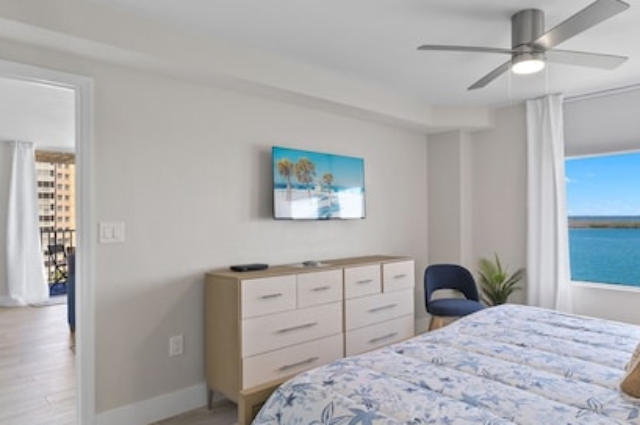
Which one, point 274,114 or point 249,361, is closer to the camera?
point 249,361

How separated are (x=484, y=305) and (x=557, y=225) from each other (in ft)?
3.39

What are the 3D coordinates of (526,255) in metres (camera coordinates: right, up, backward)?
(2.08, -0.43, -3.94)

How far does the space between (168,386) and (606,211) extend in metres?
4.12

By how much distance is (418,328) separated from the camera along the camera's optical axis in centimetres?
453

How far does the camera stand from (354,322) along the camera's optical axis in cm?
343

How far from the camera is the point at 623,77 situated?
3.12 meters

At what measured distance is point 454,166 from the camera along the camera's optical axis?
448 centimetres

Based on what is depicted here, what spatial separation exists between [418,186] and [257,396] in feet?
11.0

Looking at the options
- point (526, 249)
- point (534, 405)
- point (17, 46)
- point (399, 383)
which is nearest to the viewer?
point (534, 405)

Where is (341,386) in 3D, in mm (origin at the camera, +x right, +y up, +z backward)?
(92, -651, -1561)

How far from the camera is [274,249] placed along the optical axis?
140 inches

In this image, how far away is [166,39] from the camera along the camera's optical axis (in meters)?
2.72

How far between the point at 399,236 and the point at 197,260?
219cm

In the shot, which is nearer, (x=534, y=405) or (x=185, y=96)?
(x=534, y=405)

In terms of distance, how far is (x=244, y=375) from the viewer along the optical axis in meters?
2.81

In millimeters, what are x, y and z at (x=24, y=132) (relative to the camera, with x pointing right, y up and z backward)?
(-3771, 1043, -6215)

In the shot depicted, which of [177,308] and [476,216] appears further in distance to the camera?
[476,216]

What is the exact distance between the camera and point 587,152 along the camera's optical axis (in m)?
3.63

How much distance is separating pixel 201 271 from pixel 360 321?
130cm

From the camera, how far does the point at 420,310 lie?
4.56 m

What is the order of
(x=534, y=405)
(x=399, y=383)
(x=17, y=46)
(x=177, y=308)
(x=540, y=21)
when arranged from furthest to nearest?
(x=177, y=308)
(x=17, y=46)
(x=540, y=21)
(x=399, y=383)
(x=534, y=405)

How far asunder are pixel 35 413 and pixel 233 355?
54.3 inches
